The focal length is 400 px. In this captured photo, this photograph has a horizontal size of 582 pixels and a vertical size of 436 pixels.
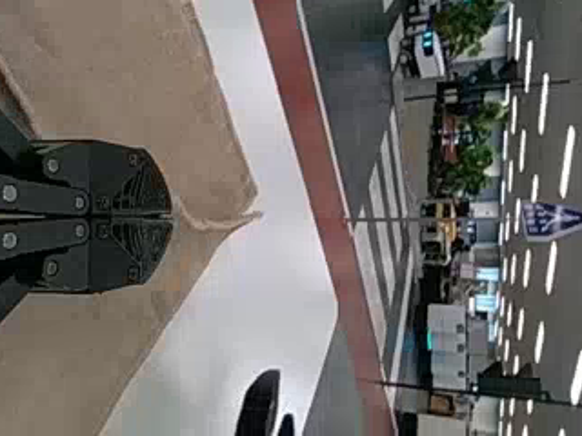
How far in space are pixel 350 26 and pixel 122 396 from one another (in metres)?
4.413

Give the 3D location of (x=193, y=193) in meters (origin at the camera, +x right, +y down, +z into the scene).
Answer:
(-0.110, -0.028, 0.453)

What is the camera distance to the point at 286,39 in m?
2.643

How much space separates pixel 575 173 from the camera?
583.5 cm

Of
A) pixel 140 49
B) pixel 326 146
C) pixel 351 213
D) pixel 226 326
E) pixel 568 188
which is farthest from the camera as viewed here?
pixel 568 188

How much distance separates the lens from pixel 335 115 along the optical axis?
141.03 inches

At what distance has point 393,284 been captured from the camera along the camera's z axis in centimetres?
611.7

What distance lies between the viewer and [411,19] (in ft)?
26.779

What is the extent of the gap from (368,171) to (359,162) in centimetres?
45.0

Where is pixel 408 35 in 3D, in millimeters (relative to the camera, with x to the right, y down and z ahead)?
(2297, -3579, 7581)

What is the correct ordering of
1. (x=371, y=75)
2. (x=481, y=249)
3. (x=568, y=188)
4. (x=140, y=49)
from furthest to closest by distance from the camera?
(x=481, y=249) → (x=568, y=188) → (x=371, y=75) → (x=140, y=49)

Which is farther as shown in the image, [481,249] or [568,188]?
[481,249]

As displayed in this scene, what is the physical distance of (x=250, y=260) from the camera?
0.572 meters

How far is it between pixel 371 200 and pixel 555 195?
4462 millimetres

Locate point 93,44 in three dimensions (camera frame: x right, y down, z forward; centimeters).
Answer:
(-16.6, -14.7, 33.5)

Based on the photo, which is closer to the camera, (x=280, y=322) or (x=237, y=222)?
(x=237, y=222)

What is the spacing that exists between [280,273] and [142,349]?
0.313m

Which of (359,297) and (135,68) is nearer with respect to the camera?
(135,68)

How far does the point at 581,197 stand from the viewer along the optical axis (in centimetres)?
554.0

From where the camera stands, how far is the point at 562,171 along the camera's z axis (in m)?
6.420

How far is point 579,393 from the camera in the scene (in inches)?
207.10

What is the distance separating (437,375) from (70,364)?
29.508ft

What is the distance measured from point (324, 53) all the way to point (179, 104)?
3198mm
